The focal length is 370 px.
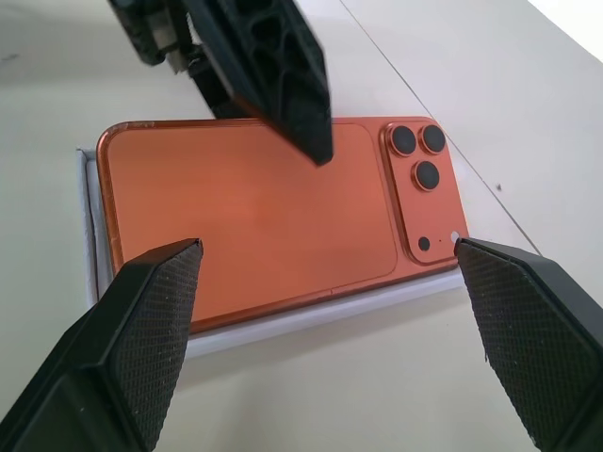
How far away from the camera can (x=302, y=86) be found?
0.10 metres

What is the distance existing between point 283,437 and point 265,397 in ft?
0.05

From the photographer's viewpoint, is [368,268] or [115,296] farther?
[368,268]

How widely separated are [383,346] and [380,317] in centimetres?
1.3

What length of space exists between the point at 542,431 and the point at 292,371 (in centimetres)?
9.3

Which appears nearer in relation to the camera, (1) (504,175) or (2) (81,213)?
(2) (81,213)

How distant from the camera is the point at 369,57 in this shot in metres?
0.32

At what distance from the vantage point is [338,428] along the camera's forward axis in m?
0.14

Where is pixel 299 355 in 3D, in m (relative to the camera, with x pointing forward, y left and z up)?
(0.149, -0.001, -0.052)

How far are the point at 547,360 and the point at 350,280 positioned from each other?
9.4 cm

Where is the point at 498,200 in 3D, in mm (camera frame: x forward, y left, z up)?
(254, -139, 18)

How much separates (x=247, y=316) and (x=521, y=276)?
9.0 cm

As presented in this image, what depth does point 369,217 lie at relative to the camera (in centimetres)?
16.8

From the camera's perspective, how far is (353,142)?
0.17 m

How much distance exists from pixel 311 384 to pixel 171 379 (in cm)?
8.1

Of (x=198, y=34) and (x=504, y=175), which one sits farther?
(x=504, y=175)

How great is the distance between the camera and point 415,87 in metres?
0.31

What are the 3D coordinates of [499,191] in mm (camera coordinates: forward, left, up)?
(259, -143, 24)

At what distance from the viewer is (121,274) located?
7.1cm

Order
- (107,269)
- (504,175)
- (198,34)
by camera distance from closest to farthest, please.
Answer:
1. (198,34)
2. (107,269)
3. (504,175)

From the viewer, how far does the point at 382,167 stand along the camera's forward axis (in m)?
0.18

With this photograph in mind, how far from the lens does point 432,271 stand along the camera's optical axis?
18.3 centimetres

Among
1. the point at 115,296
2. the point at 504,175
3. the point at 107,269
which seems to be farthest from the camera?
the point at 504,175
